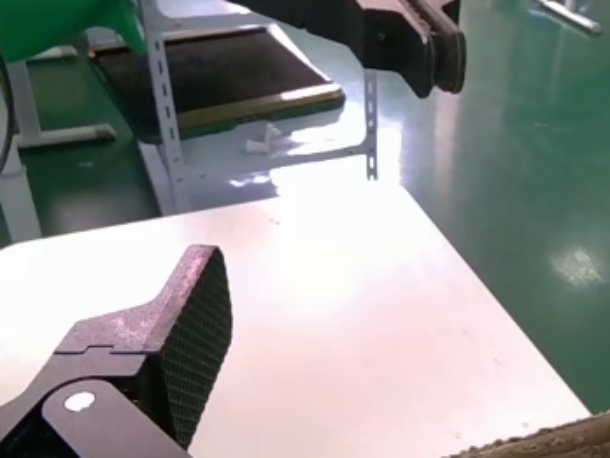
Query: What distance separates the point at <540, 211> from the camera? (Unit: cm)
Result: Around 217cm.
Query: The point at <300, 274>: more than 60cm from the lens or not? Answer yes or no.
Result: Yes.
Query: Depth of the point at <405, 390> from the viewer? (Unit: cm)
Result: Around 80cm.
